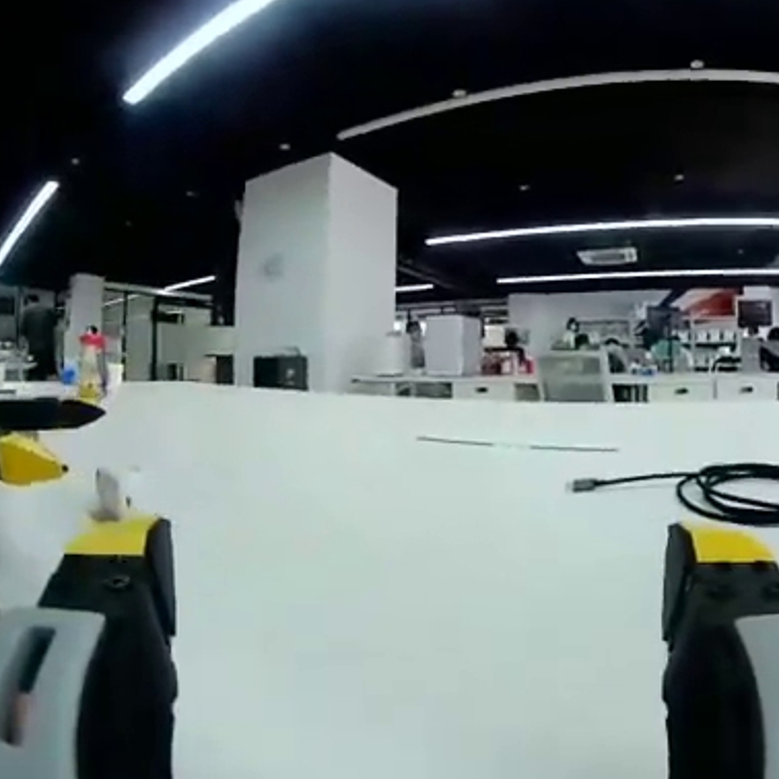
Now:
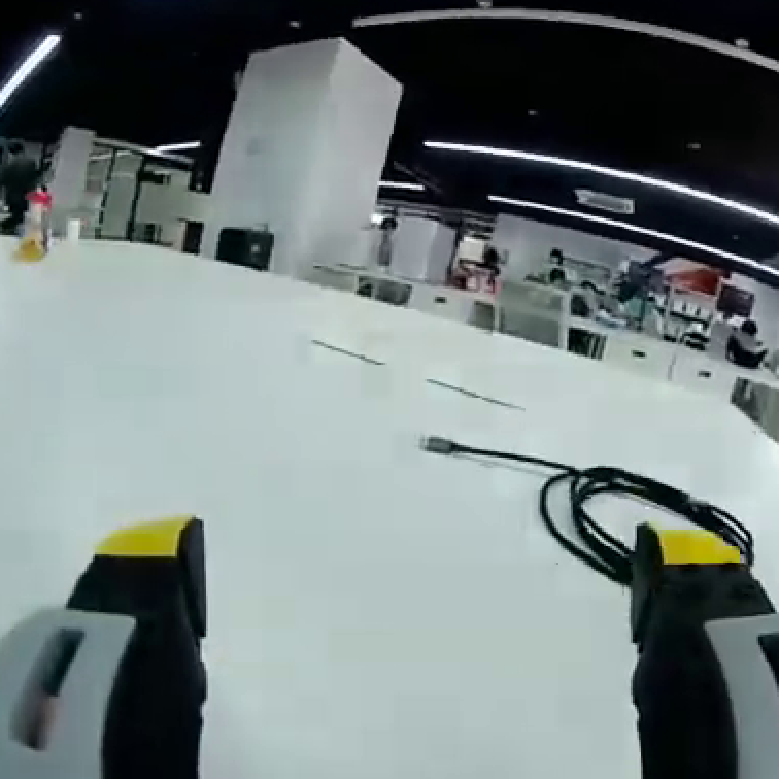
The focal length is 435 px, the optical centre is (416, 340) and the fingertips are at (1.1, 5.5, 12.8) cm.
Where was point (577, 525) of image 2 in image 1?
[714, 504]
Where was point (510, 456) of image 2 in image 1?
[641, 478]
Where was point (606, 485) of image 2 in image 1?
[720, 477]
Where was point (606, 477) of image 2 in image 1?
[718, 472]
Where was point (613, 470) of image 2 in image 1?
[720, 467]
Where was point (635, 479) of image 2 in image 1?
[740, 467]
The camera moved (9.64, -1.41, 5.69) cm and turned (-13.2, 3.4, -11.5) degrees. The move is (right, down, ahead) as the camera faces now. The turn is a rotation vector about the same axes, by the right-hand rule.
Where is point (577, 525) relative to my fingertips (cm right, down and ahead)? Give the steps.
In image 1: (714, 504)
Lens distortion: too large to triangulate
Estimated depth ≈ 24.9 cm
Right of the camera ≈ 10.4 cm
Down from the camera ≈ 12.0 cm
From the fingertips = (right, down, depth) − fingertips = (10.4, 12.0, 24.9) − (1.1, 5.5, 12.8) = (9.3, 6.5, 12.1) cm
Between the fingers? no
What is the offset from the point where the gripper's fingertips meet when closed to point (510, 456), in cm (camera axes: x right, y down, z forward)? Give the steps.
In image 1: (641, 478)
Lens distortion: too large to triangulate
Estimated depth ≈ 34.2 cm
Right of the camera ≈ 7.6 cm
Down from the camera ≈ 9.6 cm
From the fingertips = (right, down, depth) − fingertips = (7.6, 9.6, 34.2) − (1.1, 5.5, 12.8) = (6.5, 4.1, 21.4) cm
Between the fingers? no
